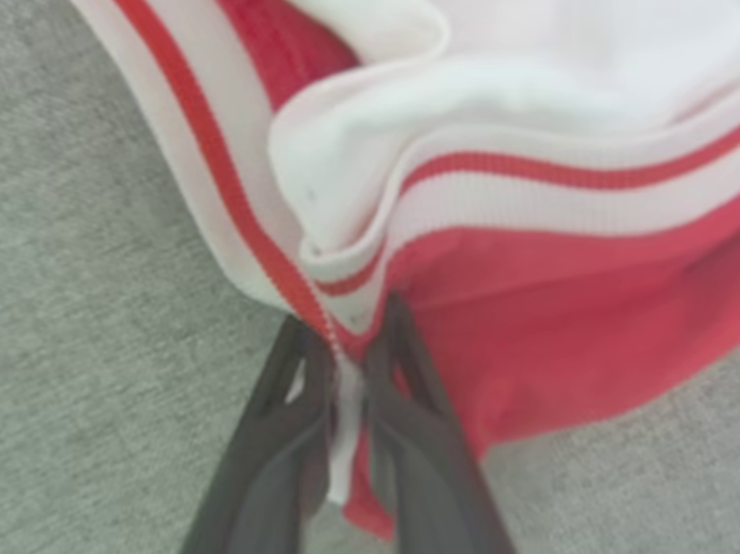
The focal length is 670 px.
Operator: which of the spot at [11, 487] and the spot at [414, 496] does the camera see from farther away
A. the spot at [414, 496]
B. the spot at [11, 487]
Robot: B
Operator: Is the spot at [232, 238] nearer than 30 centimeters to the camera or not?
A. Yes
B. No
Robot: A
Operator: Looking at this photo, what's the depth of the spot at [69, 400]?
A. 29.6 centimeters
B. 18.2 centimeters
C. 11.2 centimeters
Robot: C
